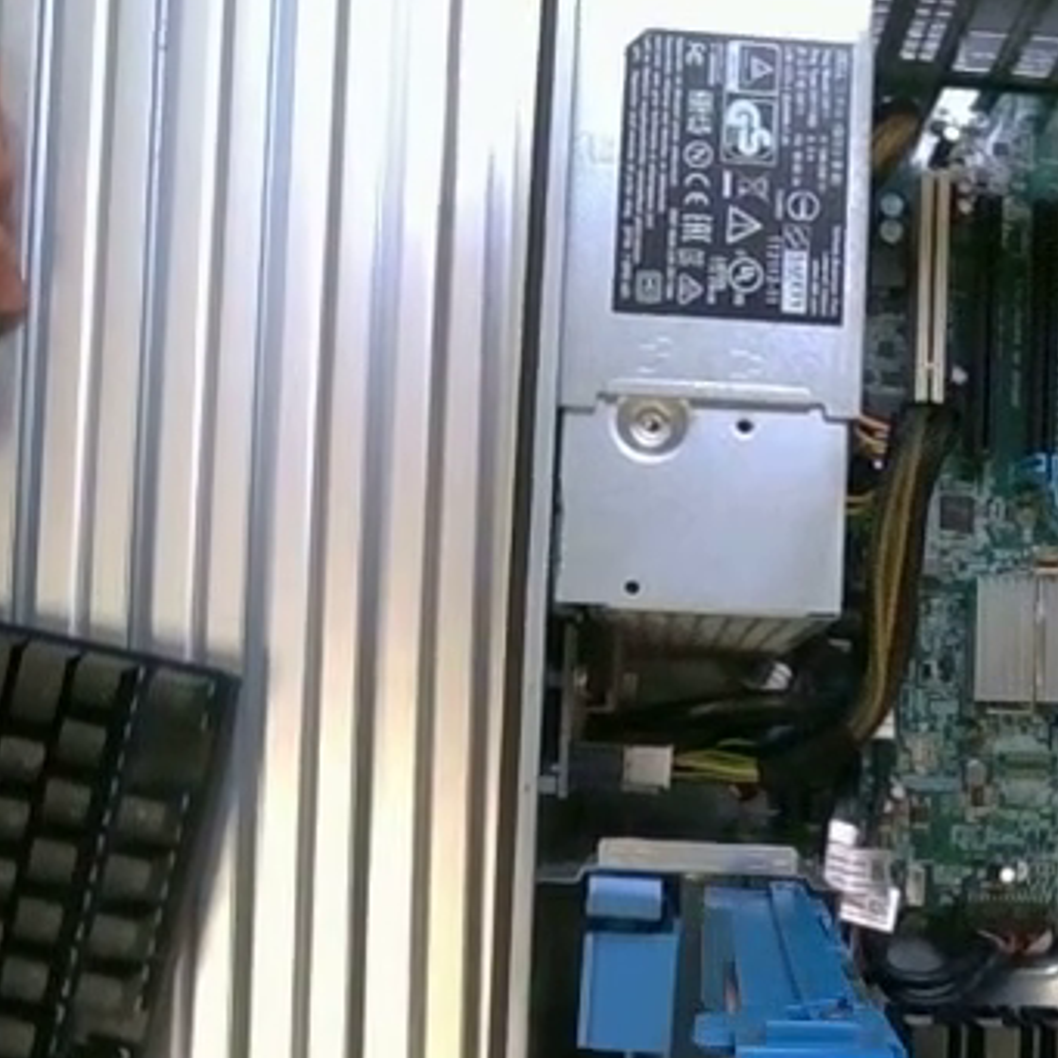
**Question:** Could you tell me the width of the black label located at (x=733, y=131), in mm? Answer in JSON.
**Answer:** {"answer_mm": 49}

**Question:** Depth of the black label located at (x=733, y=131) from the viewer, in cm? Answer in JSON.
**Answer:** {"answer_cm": 26.6}

